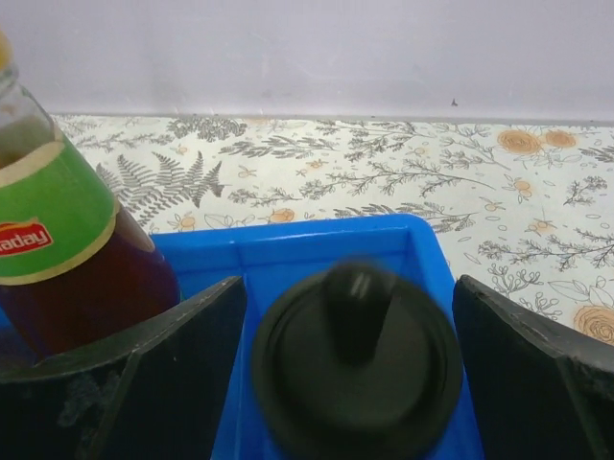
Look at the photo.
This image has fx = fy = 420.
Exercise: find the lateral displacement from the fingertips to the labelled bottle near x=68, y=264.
7.8 centimetres to the left
